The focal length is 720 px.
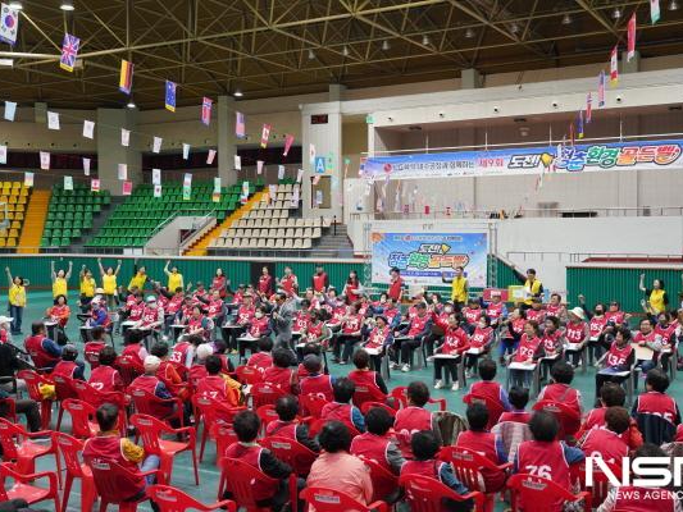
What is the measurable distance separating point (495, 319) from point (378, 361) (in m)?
3.23

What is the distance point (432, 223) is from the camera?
83.5ft

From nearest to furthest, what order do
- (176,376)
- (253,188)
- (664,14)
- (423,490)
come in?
(423,490) < (176,376) < (664,14) < (253,188)

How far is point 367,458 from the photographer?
237 inches

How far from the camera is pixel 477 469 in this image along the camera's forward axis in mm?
5995

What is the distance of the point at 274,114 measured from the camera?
1540 inches

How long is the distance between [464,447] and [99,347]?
7.79m

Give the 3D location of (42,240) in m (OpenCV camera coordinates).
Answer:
(-15.13, -0.81, 36.57)

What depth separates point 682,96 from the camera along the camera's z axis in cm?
2540

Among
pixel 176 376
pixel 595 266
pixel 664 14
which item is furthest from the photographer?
pixel 664 14

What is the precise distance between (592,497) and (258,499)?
276cm

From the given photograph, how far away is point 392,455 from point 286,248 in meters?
25.3

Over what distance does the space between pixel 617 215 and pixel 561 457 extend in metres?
25.1

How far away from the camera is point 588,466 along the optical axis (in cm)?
579

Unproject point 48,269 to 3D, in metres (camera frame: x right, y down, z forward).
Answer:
(-13.76, 0.63, 33.83)

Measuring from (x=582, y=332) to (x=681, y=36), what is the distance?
2180cm

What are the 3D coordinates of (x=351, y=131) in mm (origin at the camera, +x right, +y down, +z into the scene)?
(547, -6629, 37965)

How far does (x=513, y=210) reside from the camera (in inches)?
1202

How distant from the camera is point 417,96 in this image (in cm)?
3108

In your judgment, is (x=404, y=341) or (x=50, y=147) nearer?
(x=404, y=341)

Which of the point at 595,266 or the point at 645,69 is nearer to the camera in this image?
the point at 595,266

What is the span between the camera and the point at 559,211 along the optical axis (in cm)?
2997

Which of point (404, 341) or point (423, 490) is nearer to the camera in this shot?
point (423, 490)
